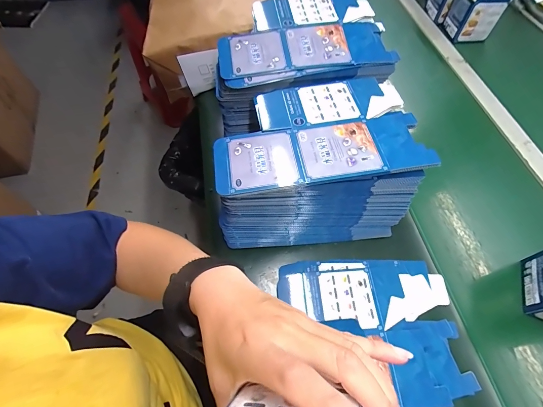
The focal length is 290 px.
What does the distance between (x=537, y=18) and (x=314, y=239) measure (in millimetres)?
833

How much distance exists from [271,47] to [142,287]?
1.145ft

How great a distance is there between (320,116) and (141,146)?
1253mm

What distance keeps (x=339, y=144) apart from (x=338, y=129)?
2.2cm

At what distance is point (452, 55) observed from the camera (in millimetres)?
645

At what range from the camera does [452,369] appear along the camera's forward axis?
1.128 ft

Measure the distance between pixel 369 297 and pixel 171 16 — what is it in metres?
0.61

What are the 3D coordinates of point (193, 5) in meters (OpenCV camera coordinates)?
(-0.153, -0.386, 0.565)

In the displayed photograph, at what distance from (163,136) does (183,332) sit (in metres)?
1.32

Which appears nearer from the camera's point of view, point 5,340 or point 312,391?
point 312,391

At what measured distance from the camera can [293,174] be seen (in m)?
0.31

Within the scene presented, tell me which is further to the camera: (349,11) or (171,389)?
(349,11)

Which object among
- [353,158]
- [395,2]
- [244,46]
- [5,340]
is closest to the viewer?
[5,340]

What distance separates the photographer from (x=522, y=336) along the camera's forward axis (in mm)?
408

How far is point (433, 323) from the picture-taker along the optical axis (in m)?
0.37

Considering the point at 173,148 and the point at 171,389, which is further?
the point at 173,148

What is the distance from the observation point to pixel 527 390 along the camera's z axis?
13.38 inches

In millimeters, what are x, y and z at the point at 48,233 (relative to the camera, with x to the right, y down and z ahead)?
(-200, 27, 259)

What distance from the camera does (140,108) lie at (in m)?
1.49

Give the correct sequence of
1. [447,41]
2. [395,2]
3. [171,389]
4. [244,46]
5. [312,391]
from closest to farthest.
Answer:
[312,391], [171,389], [244,46], [447,41], [395,2]

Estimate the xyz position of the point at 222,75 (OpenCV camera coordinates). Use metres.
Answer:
(-0.067, -0.173, 0.392)

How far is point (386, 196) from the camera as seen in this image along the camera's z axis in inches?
14.36

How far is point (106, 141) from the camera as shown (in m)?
1.39
